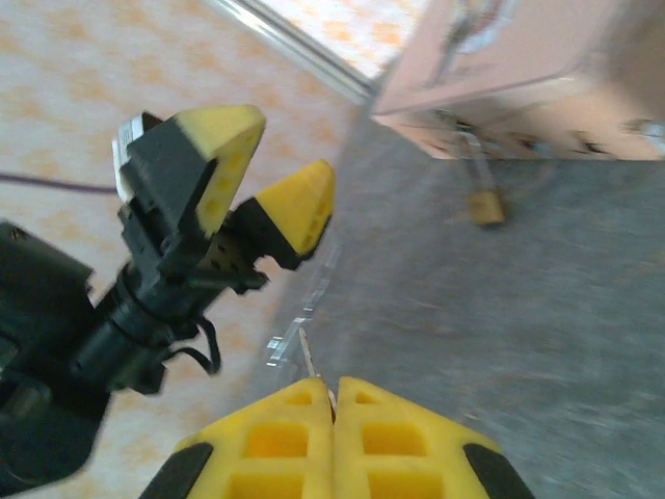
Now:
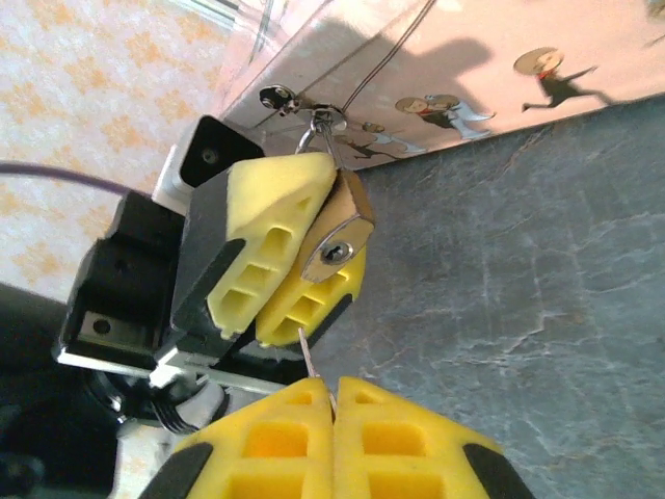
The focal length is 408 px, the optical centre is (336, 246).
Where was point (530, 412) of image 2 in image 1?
[624, 464]
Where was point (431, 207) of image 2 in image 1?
[545, 295]
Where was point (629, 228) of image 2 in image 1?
out of view
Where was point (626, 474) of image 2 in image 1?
out of view
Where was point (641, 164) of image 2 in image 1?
out of view
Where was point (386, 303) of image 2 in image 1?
[492, 360]
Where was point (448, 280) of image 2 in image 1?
[556, 354]
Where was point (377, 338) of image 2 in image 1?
[481, 387]
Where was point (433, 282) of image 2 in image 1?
[541, 353]
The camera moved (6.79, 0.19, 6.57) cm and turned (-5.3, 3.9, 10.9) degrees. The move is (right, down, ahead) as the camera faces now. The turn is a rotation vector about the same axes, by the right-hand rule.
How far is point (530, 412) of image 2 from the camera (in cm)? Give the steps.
Same point in image 1: (624, 464)
Lens distortion: small
With the camera's turn undone = (624, 464) rotated by (5.3, -3.9, -10.9) degrees = (604, 359)
Disparity in x = 604 - 530 = 74 px
Pixels from centre = 604 - 336 = 268 px
Depth = (focal length × move right - pixels from centre × move ahead) / disparity = (408 × 6.79 - 268 × 6.57) / 74 = (2770.32 - 1760.76) / 74 = 1009.56 / 74 = 13.6 cm
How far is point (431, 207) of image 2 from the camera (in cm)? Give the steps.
Same point in image 1: (545, 295)
Lens distortion: small
With the camera's turn undone = (545, 295) rotated by (5.3, -3.9, -10.9) degrees = (512, 220)
Disparity in x = 512 - 431 = 81 px
Pixels from centre = 512 - 336 = 176 px
Depth = (focal length × move right - pixels from centre × move ahead) / disparity = (408 × 6.79 - 176 × 6.57) / 81 = (2770.32 - 1156.32) / 81 = 1614 / 81 = 19.9 cm
